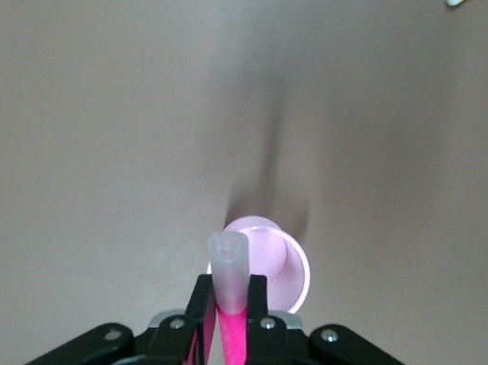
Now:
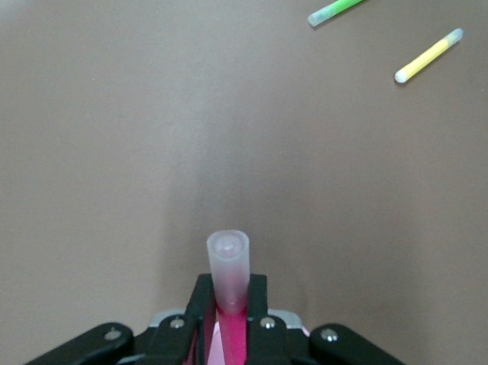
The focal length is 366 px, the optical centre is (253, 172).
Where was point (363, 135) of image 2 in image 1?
[395, 64]
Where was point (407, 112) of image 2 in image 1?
[448, 41]
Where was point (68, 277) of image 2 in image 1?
[119, 172]
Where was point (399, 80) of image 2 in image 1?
[450, 2]
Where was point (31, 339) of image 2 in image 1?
[95, 216]
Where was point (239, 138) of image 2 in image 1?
[272, 57]
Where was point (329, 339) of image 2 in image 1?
on the gripper
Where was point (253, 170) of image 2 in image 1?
[281, 91]
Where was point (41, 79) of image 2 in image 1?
out of view
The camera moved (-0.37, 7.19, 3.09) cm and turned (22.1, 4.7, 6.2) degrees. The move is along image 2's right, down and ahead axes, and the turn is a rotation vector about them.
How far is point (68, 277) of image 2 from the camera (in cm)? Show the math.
Same point in image 1: (119, 172)
Lens distortion: small
Without the rotation = (119, 172) rotated by (-22.1, -4.7, -6.2) degrees = (79, 342)
Parallax in y = 342 − 277 = 65 px
Pixels from centre = 342 − 172 = 170 px
Depth = (focal length × move down − pixels from centre × move ahead) / parallax = (366 × 7.19 − 170 × 3.09) / 65 = (2631.54 − 525.3) / 65 = 2106.24 / 65 = 32.4 cm
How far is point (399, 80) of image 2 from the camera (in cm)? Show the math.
Same point in image 1: (450, 2)
Lens distortion: small
Without the rotation = (450, 2) rotated by (-22.1, -4.7, -6.2) degrees = (386, 141)
Parallax in y = 141 − 80 = 61 px
Pixels from centre = 141 − 172 = -31 px
Depth = (focal length × move down − pixels from centre × move ahead) / parallax = (366 × 7.19 − (-31) × 3.09) / 61 = (2631.54 − (-95.79)) / 61 = 2727.33 / 61 = 44.7 cm
